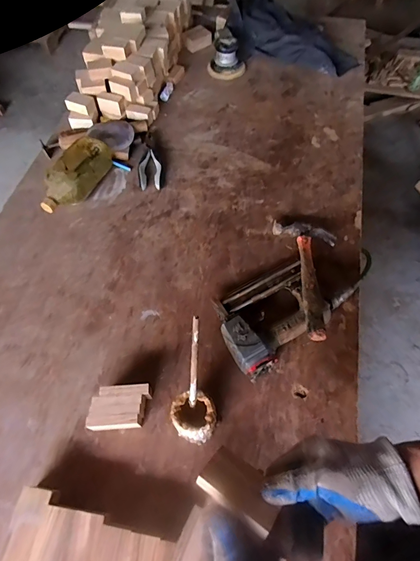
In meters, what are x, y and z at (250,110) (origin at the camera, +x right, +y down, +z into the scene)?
(0.115, -0.483, 1.007)

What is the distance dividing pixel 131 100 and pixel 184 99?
0.171 m

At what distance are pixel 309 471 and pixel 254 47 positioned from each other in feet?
3.875

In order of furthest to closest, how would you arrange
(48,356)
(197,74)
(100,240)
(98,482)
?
(197,74) > (100,240) > (48,356) > (98,482)

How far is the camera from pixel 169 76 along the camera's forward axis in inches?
40.74

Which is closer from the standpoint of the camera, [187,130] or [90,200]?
[90,200]

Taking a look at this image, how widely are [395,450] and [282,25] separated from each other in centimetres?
120.0

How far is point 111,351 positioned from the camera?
2.182 feet

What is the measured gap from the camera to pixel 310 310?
0.614m

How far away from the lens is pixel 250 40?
1092 millimetres

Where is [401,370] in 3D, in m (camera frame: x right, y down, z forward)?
(0.743, 0.347, 1.377)

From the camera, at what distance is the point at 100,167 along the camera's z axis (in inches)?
32.91

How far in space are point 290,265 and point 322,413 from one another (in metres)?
0.284

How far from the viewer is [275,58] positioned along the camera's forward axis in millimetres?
1100

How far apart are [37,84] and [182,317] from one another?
2105 mm

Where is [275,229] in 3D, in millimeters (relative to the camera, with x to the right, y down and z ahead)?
(140, -110, 767)

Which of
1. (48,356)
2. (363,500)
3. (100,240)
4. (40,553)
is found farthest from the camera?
(100,240)

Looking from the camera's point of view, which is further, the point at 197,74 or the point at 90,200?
the point at 197,74

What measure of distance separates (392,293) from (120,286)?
1244mm

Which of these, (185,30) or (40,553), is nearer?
(40,553)

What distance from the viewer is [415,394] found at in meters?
1.331

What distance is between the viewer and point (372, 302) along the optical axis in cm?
147.5

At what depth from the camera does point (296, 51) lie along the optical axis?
3.439 feet
